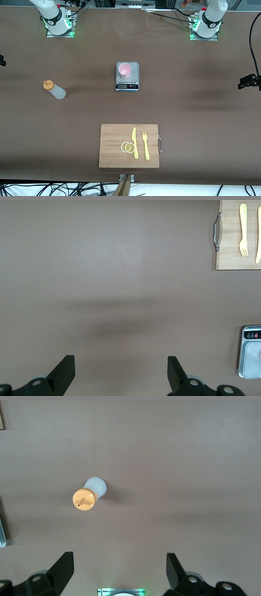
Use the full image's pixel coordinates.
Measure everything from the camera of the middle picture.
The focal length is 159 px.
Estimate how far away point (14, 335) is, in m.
0.497
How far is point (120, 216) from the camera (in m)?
0.469
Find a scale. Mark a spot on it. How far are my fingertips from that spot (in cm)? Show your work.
Where the fingertips would meet: pixel (121, 359), depth ≈ 16.4 cm
Scale: pixel (249, 361), depth ≈ 56.5 cm
Ahead = object depth - fingertip depth = 56.5 - 16.4 = 40.1 cm
Right of the fingertips ≈ 43.5 cm
Down from the fingertips ≈ 16.0 cm
Straight-line distance = sqrt(ahead^2 + right^2 + down^2) = sqrt(40.1^2 + 43.5^2 + 16.0^2) = 61.3 cm
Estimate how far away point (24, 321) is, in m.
0.492
